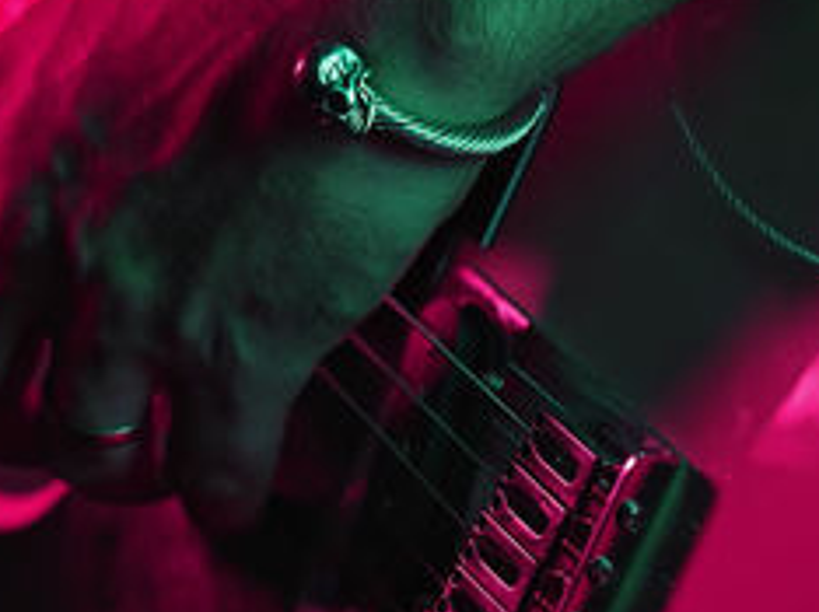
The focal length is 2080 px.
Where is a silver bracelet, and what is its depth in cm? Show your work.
Pixel: (383, 117)
Endpoints: (295, 78), (530, 134)
Size in the image = √((530 - 295)² + (134 - 78)²) = 242 px
Physical size ≈ 4.3 cm
Depth = focal length · physical size / size in the image = 2080 · 4.3 / 242 = 37.0 cm
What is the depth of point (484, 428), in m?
0.400
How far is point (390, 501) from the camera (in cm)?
42.5
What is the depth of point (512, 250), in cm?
40.6
